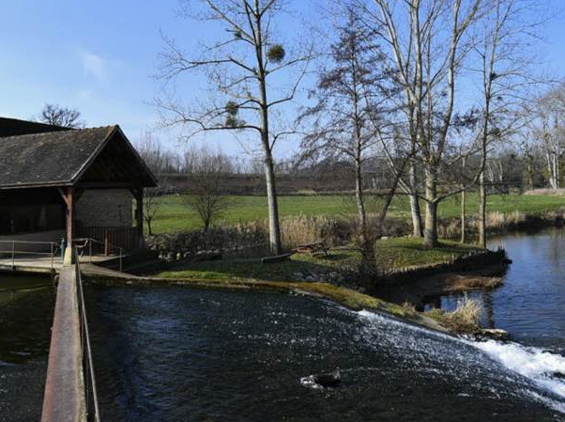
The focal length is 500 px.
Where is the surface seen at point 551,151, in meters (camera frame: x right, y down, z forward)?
(40.24, -8.85, 75.40)

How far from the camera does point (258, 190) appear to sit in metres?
59.5

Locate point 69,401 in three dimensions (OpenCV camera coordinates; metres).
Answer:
(-2.16, 1.94, 5.03)

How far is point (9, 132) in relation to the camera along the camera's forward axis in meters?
26.3

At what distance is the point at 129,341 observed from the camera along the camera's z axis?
1001 cm

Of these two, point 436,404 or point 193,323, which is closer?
point 436,404

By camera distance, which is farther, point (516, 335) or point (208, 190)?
point (208, 190)

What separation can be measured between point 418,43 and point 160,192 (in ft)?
71.5

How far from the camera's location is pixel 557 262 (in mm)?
24702

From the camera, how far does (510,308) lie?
16011 mm

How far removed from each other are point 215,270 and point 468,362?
9.44m

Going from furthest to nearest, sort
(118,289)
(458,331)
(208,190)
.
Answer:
(208,190)
(118,289)
(458,331)

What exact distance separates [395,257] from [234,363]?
13.7 m

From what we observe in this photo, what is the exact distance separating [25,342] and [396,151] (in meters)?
18.5

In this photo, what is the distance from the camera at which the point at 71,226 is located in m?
17.2

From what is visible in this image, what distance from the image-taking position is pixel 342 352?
9589mm

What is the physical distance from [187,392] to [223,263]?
33.7ft

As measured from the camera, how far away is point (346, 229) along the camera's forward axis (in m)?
27.6

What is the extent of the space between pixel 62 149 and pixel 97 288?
7.14 m

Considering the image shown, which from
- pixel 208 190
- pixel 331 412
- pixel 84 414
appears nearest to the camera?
pixel 84 414

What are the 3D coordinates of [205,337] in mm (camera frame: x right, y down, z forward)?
(-1595, 2606, 10224)

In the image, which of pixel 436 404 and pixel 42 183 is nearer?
pixel 436 404

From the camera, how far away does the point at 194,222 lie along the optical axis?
110 ft
